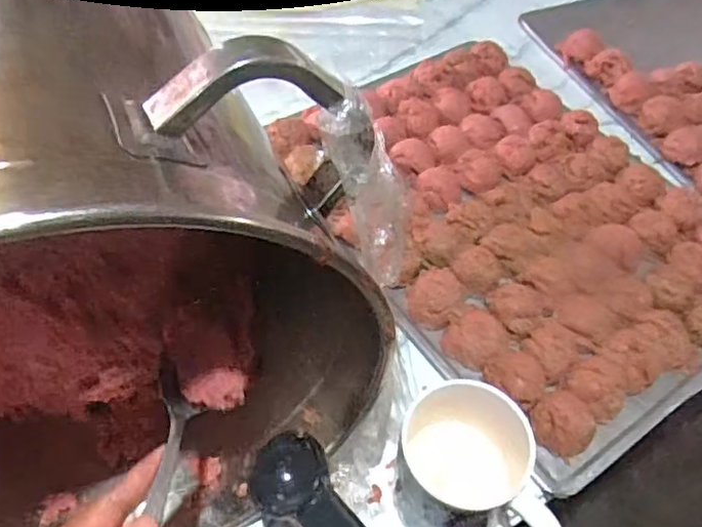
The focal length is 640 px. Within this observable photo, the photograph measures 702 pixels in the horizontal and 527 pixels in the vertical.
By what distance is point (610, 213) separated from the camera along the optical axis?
0.57 meters

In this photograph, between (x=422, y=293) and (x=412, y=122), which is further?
(x=412, y=122)

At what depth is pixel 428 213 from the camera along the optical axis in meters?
0.58

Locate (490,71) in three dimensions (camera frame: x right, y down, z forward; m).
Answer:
(0.155, -0.214, 0.707)

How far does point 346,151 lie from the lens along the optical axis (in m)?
0.30

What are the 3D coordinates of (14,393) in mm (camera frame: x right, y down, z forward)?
(-201, 78, 392)

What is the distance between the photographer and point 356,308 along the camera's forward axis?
539mm

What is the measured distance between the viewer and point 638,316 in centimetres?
51.5

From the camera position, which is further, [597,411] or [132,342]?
[597,411]

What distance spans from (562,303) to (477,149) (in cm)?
18.8

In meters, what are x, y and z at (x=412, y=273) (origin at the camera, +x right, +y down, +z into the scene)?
(0.053, 0.008, 0.548)

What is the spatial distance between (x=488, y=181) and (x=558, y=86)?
20.5 centimetres

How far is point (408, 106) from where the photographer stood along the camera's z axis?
66.4 centimetres

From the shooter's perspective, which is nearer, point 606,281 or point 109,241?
point 109,241

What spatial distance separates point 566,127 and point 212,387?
472 mm

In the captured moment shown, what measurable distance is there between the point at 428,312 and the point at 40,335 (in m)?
0.28

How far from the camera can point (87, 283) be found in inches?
15.72

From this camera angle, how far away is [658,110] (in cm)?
66.5

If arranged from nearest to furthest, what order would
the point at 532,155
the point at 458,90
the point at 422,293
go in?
the point at 422,293
the point at 532,155
the point at 458,90

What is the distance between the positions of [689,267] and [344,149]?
369 millimetres

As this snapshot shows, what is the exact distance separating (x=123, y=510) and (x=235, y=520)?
0.12m

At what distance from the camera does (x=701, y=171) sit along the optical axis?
0.61 meters

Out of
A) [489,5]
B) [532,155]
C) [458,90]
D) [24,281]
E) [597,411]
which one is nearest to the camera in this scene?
[24,281]
